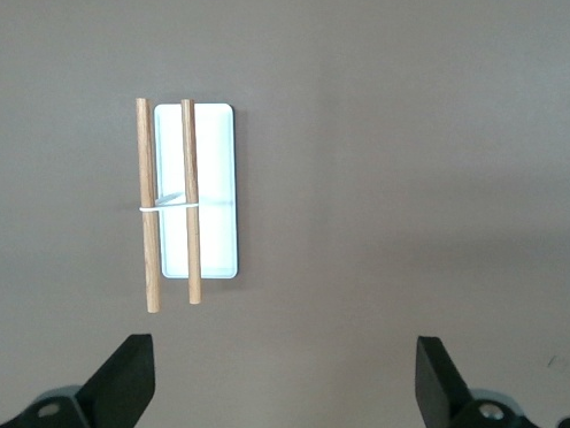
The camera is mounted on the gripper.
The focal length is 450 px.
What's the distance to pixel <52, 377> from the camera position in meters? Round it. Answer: 0.68 m
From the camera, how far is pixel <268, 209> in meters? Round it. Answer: 0.61 m
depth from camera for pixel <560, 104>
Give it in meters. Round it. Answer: 0.56 m
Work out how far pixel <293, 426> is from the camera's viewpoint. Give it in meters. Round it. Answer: 0.66 m
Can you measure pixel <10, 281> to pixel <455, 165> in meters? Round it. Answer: 0.65 m
